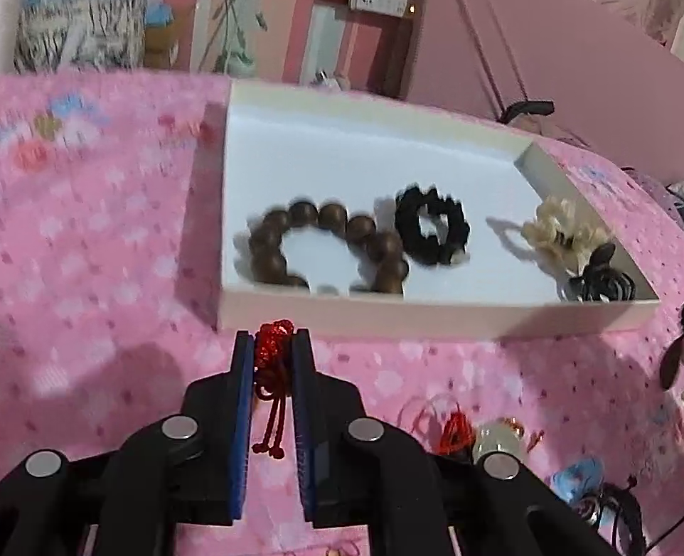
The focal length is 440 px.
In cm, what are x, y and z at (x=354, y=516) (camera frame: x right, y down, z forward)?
(0.4, 4.4, 7.2)

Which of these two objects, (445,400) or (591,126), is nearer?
(445,400)

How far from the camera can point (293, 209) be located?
262 mm

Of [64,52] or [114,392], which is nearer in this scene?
[114,392]

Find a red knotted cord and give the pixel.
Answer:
(272, 345)

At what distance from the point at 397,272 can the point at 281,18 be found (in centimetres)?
93.4

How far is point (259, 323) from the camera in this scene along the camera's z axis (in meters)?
0.201

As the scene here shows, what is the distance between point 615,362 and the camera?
26.6cm

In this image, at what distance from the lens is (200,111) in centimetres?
35.1

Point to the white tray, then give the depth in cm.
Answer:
(413, 314), 21.6 cm

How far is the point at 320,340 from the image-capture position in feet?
0.712

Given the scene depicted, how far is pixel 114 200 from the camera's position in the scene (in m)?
0.243

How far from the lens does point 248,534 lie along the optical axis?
0.141 metres

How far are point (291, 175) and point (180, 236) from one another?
0.104 meters

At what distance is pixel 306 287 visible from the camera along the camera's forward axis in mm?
224

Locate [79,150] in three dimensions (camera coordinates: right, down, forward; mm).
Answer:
(-186, -90, 264)

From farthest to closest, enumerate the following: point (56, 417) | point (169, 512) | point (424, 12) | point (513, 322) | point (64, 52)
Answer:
1. point (424, 12)
2. point (64, 52)
3. point (513, 322)
4. point (56, 417)
5. point (169, 512)

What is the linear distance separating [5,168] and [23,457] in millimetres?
203

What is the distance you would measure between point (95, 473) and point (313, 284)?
0.586 ft
